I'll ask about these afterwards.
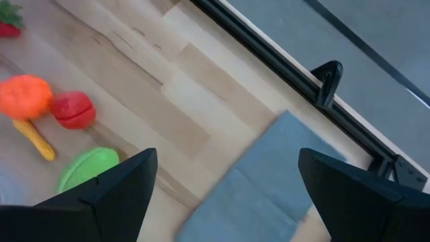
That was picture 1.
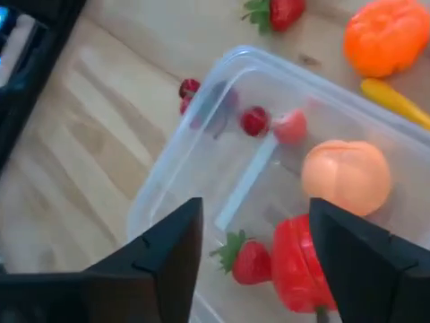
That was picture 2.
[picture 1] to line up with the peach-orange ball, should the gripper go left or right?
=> left
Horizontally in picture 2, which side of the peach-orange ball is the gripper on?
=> left
